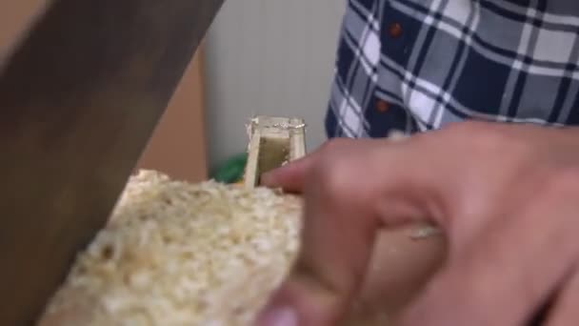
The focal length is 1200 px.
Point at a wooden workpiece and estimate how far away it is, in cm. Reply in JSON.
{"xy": [272, 145], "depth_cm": 74.1}
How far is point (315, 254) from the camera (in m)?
0.484
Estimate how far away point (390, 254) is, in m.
0.580
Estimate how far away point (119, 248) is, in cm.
59.3
